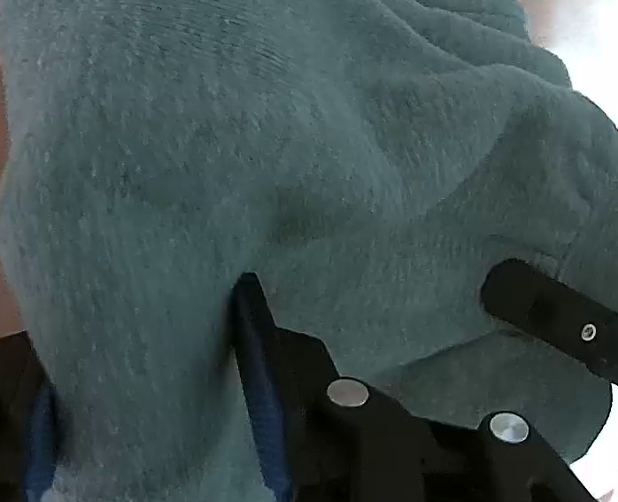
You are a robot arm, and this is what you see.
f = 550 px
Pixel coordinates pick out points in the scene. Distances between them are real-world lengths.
The straight-line distance between the point at (112,415) and the point at (295,382) is 0.033 meters.
The straight-line distance between the point at (438,467) and the point at (323,465) is 0.018 meters.
The straight-line distance between the point at (117,288) and the point at (296,440) is 0.041 meters.
The point at (438,467) has a depth from the camera of 0.079 meters.
The image puts the point at (112,415) at a depth of 0.091 meters.
In camera coordinates, the point at (296,440) has a depth of 0.081 meters.
